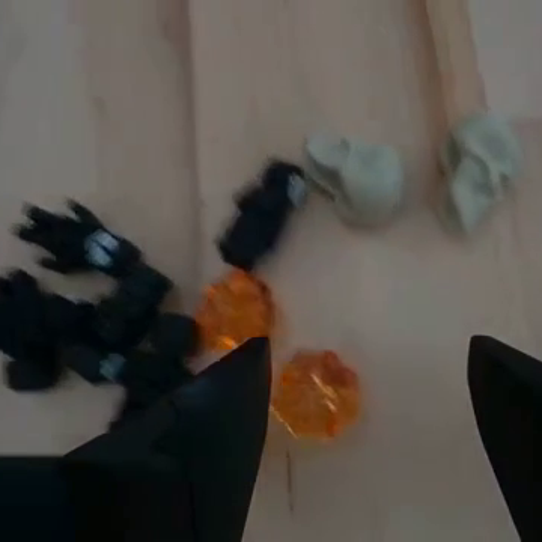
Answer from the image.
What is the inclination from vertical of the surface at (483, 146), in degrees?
86
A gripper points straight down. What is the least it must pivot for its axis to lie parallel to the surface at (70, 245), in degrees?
81
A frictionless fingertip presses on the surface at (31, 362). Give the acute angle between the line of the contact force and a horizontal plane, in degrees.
76
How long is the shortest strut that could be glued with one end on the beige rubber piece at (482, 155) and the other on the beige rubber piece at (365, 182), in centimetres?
1.2
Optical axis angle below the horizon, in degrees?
75
